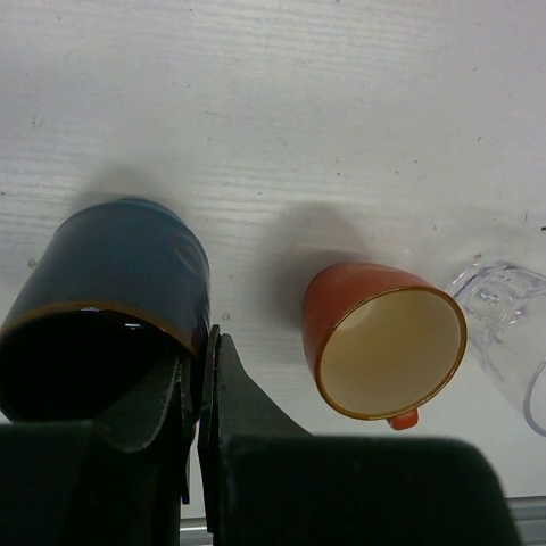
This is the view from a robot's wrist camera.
[request] Guess how far the orange cup is from the lens.
A. 2.5 inches
B. 4.1 inches
C. 6.8 inches
[reply] C
[request] the orange cup broader than 1 inch
A. Yes
B. No
[reply] A
